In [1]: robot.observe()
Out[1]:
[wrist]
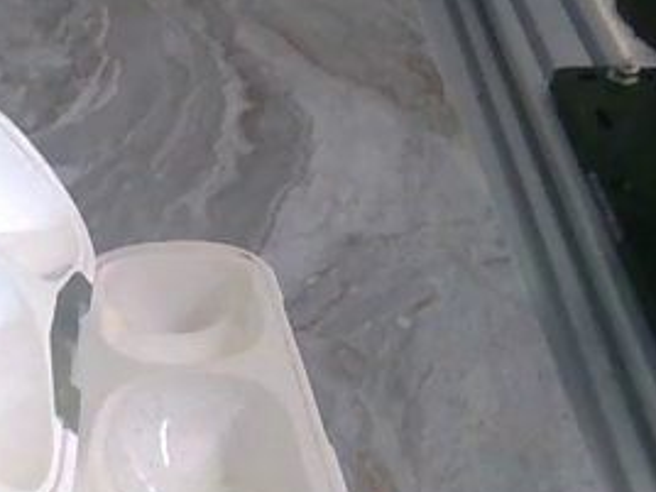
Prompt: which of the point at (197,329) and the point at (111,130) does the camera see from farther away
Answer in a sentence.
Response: Of the point at (197,329) and the point at (111,130), the more remote from the camera is the point at (111,130).

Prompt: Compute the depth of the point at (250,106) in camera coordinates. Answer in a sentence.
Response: Looking through the camera, the point at (250,106) is about 48.4 centimetres away.

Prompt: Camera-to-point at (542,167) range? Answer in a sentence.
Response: Looking through the camera, the point at (542,167) is about 47.7 centimetres away.

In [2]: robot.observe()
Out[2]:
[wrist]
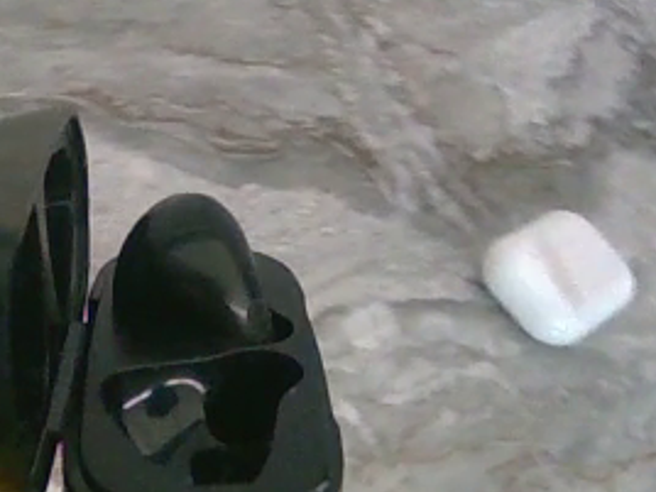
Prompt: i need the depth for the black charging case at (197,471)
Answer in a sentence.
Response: The camera's distance to the black charging case at (197,471) comes out to 7.0 centimetres.

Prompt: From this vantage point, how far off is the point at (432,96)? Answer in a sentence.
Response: The camera is separated from the point at (432,96) by 43.6 centimetres.

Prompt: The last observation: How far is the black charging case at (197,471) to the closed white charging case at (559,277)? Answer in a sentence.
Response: distance from the black charging case at (197,471) to the closed white charging case at (559,277) is roughly 31.0 centimetres

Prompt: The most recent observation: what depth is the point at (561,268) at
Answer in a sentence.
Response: The range from the camera to the point at (561,268) is 36.9 centimetres.

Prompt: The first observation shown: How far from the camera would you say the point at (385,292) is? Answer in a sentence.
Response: From the lens, the point at (385,292) is about 40.5 centimetres away.

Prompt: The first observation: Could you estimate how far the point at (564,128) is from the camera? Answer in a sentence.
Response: The z-distance from the camera to the point at (564,128) is 49.4 centimetres.

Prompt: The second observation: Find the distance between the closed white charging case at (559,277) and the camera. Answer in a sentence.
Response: The z-distance from the camera to the closed white charging case at (559,277) is 36.6 centimetres.

